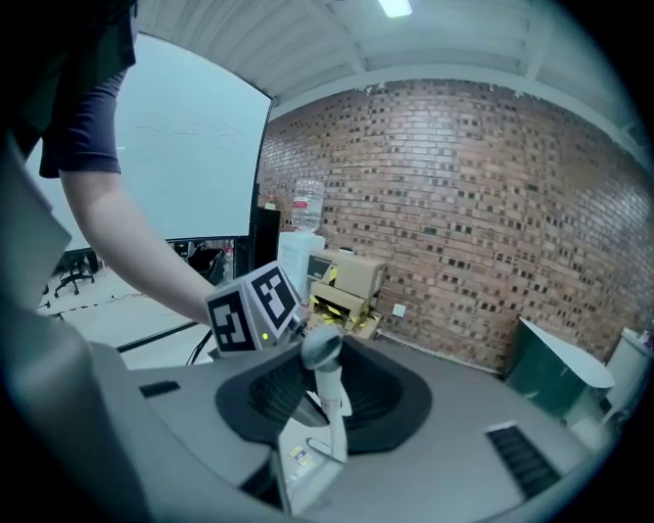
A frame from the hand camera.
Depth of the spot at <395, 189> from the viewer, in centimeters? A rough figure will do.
Depth: 107 centimeters.
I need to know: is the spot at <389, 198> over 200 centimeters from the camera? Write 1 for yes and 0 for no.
0
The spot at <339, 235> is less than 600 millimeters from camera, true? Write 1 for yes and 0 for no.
0
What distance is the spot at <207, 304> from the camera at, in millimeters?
Estimated at 128 millimeters.
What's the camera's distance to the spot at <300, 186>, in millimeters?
The camera is 1188 millimeters from the spot at <300, 186>.
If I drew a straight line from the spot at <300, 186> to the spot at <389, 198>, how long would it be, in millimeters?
About 719 millimeters apart.
